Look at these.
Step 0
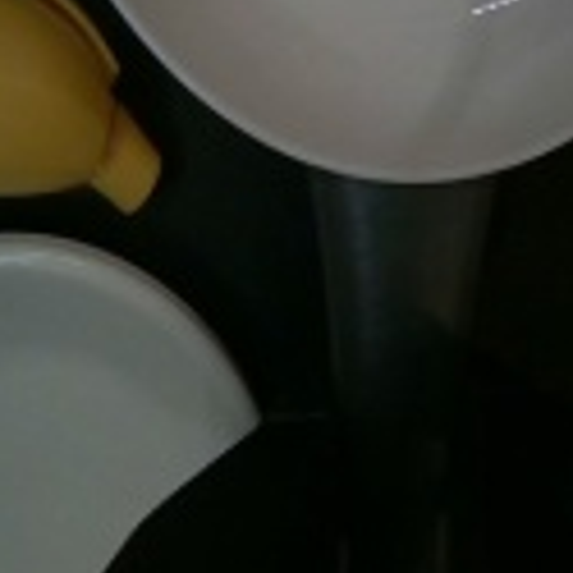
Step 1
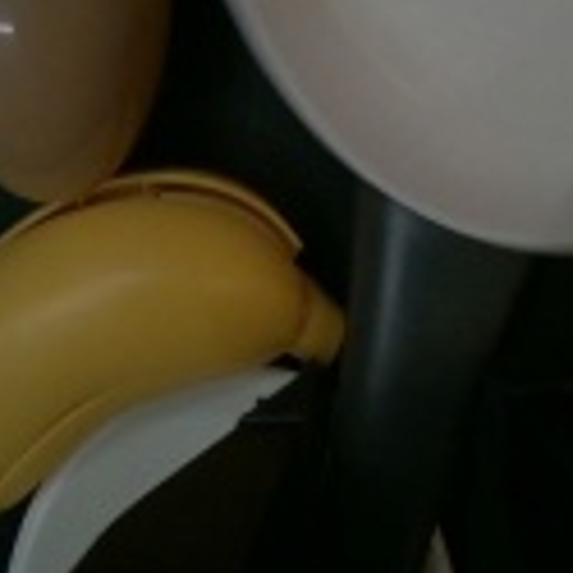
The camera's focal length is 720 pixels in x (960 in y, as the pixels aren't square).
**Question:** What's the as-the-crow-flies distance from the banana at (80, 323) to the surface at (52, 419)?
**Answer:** 1.6 centimeters.

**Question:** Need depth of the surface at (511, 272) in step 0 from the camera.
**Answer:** 14.4 centimeters.

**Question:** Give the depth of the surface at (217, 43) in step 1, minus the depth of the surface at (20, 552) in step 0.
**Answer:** -2.2 centimeters.

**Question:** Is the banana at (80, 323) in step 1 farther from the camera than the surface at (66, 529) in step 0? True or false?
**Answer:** False.

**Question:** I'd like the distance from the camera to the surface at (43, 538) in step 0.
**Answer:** 16.2 centimeters.

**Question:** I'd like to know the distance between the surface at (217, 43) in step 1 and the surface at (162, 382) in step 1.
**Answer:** 5.0 centimeters.

